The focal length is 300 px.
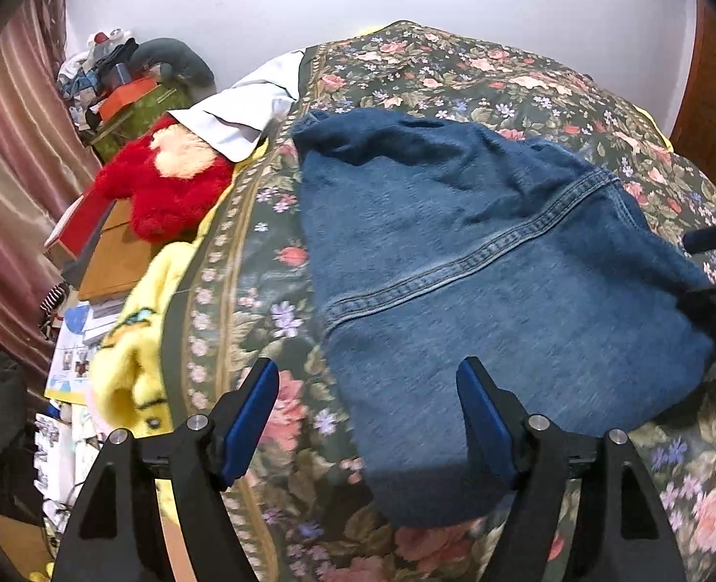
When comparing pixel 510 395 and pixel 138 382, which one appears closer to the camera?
pixel 510 395

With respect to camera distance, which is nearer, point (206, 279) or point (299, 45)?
point (206, 279)

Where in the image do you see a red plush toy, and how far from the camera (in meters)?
(162, 186), 0.339 meters

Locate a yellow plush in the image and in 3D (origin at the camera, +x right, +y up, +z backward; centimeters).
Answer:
[134, 352], at (-15.9, -4.4, -16.6)

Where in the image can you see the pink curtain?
(16,142)

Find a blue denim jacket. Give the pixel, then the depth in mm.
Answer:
[488,274], 143 mm

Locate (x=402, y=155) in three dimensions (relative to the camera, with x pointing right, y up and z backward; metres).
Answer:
(0.030, 0.091, -0.187)

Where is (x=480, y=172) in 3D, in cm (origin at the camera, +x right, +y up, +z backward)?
(7.9, 7.7, -17.3)

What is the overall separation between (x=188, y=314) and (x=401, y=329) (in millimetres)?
152

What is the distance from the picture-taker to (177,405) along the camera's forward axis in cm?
17.4

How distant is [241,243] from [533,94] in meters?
0.410

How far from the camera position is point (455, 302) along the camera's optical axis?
0.452 feet

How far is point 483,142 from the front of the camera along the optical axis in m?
0.172

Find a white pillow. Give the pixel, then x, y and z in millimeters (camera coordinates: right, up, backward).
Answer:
[241, 112], at (-211, 315, -434)

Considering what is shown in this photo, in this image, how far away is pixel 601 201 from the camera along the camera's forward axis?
0.136 m

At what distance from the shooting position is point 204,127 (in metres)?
0.396

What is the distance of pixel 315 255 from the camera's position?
16.8 cm

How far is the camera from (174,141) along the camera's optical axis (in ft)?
1.197

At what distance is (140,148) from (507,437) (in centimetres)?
57.8

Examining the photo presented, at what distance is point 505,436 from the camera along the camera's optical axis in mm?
66

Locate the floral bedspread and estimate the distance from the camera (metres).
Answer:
(465, 69), 0.484 metres

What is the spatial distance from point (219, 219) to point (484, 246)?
0.755ft

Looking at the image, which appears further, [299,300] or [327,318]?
[299,300]
